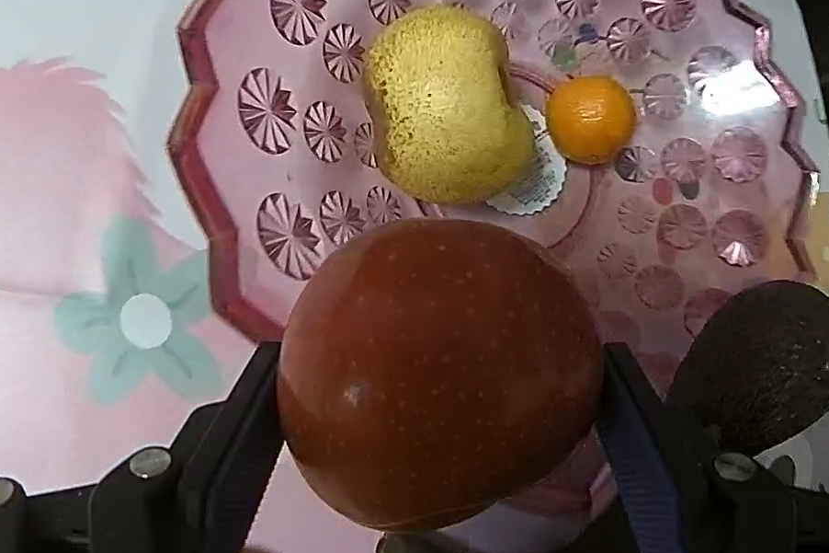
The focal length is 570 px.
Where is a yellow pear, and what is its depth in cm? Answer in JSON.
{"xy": [450, 132], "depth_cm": 18.8}
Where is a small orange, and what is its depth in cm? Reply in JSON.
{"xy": [588, 111], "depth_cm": 23.3}
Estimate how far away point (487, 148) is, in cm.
19.1
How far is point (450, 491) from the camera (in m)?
0.086
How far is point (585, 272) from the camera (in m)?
0.254
